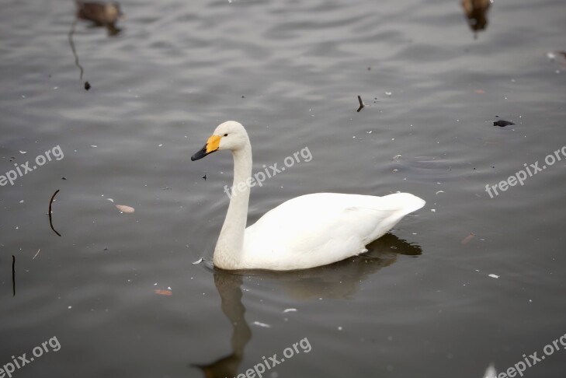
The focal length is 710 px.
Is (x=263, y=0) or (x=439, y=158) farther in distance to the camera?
(x=263, y=0)

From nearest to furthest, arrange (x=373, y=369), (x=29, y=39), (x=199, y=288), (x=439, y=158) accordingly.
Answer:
(x=373, y=369)
(x=199, y=288)
(x=439, y=158)
(x=29, y=39)

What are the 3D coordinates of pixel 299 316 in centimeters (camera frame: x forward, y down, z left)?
(635, 115, -15)

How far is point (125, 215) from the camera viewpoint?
8.11m

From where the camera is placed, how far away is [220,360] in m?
5.92

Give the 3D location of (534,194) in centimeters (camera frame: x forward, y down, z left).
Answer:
(831, 6, -296)

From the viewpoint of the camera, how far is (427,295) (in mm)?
6619

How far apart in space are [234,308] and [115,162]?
3.50 metres

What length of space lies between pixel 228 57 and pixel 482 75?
14.4 ft

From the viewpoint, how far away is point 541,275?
6813mm

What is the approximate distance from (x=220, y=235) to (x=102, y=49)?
7.22 metres

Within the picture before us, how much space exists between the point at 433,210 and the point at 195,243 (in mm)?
2720

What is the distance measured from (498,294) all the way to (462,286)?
33cm

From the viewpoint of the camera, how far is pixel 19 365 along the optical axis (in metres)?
5.92

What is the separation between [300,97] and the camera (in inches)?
435

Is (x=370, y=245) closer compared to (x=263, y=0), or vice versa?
(x=370, y=245)

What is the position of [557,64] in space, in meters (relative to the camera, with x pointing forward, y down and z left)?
(11.50, -2.03, -4.46)

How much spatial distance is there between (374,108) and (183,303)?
512 centimetres

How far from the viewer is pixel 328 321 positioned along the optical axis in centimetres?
628

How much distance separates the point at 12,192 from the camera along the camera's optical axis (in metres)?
8.53

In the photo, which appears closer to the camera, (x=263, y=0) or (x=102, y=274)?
(x=102, y=274)

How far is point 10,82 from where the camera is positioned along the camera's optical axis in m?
11.5

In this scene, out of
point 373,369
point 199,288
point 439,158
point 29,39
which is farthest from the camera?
point 29,39
